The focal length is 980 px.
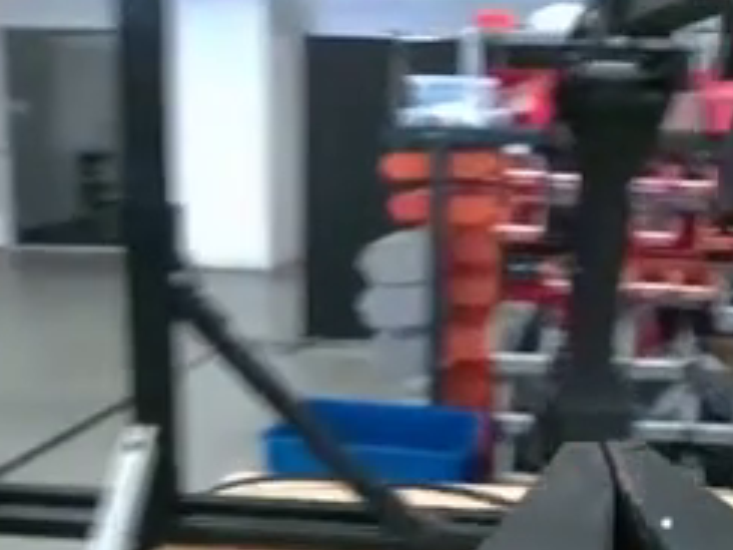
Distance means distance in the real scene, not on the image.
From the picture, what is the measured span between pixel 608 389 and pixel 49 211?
5382 millimetres

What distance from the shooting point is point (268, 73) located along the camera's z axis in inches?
215.34

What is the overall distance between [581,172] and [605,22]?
0.389 ft

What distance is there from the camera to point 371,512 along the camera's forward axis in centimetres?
87.9

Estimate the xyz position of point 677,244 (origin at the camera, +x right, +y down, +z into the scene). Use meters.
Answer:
(0.801, -0.078, 2.409)

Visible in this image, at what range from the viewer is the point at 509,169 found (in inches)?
102.04

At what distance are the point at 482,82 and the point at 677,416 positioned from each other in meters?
1.24

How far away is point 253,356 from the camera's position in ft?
2.76

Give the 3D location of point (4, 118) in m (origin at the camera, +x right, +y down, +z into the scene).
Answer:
(-1.953, -0.851, 5.681)

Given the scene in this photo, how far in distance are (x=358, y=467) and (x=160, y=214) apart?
26.7 cm

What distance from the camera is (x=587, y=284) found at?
2.468 ft

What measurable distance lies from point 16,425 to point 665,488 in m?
3.96

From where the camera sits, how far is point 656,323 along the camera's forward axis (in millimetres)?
2440

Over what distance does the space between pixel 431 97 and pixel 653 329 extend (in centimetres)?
104.3

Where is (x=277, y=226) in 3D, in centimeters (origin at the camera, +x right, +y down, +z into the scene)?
(-46.9, -26.4, 557.3)

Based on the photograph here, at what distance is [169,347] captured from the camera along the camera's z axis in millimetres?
841

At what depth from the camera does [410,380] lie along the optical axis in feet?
10.02

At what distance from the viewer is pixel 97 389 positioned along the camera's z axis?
4261 millimetres
